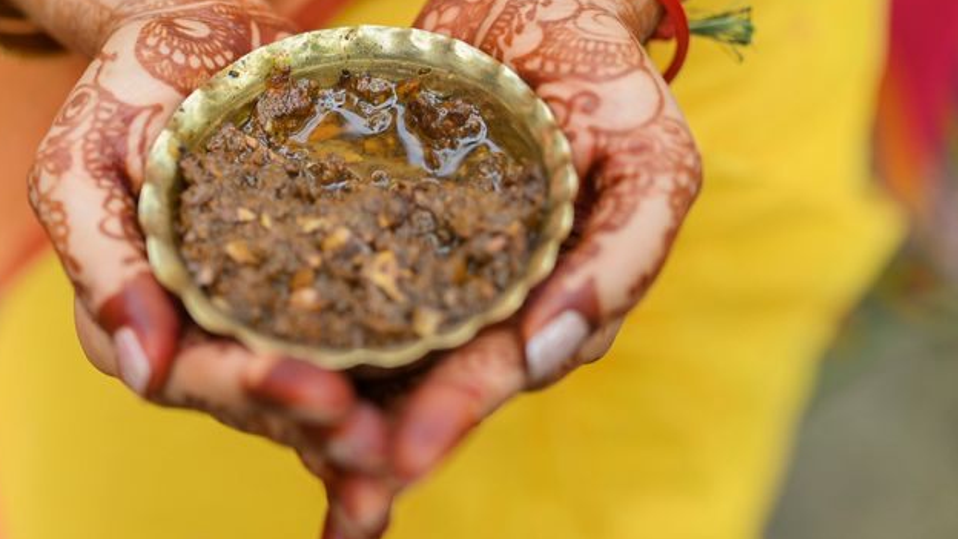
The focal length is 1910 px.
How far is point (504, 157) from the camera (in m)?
0.422
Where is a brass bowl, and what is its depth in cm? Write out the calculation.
Pixel: (353, 57)
Opposite edges: (142, 192), (568, 149)
Size in the image = √((568 − 142)² + (192 − 149)²) = 428 px
Physical size ≈ 9.5 cm
Depth = focal length × physical size ÷ size in the image = 1910 × 9.5 ÷ 428 = 42.4 cm
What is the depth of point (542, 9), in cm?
44.2
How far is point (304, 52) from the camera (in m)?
0.429
